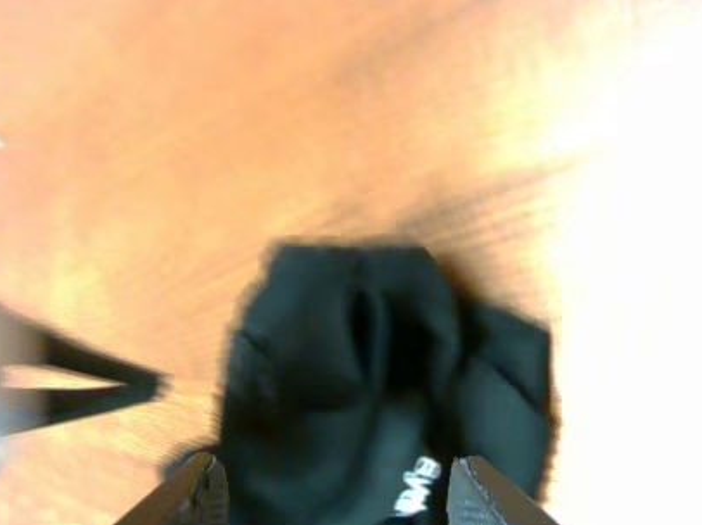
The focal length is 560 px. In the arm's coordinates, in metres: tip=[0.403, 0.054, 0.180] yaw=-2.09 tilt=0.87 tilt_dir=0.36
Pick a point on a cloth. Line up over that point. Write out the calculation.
Cloth: pixel (388, 373)
Going straight down, the gripper lands at: (644, 392)
Gap right in the picture ≈ -0.087 m
Gap up in the picture ≈ 0.005 m
Picture right, in the arm's axes = (cos(yaw), sin(yaw)) = (cos(-2.09), sin(-2.09)) = (-0.496, -0.868)
Picture up, in the arm's axes = (-sin(yaw), cos(yaw)) = (0.868, -0.496)
Move = gap right * picture right + gap up * picture up = -0.087 * (-0.496, -0.868) + 0.005 * (0.868, -0.496) = (0.047, 0.073) m
Target = tip + move = (0.403, 0.054) + (0.047, 0.073) = (0.450, 0.127) m
Distance to move = sqrt(0.047^2 + 0.073^2) = 0.087 m
Lined up before moving (within 0.02 m)? 0.087 >= 0.02, so no
